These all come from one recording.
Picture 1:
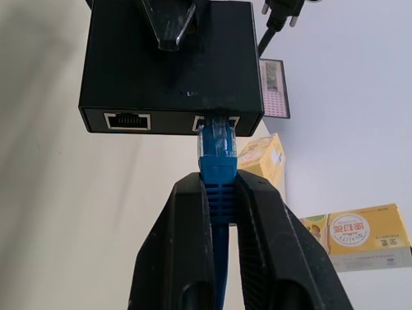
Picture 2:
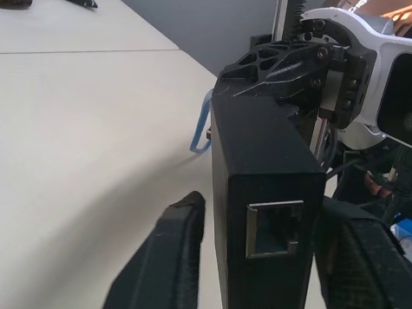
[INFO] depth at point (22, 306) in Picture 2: 17 cm.
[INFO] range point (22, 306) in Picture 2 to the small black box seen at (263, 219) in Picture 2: 15 cm.
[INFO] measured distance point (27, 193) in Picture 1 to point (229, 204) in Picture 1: 14 cm.
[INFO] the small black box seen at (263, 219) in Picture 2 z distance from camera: 8 cm.
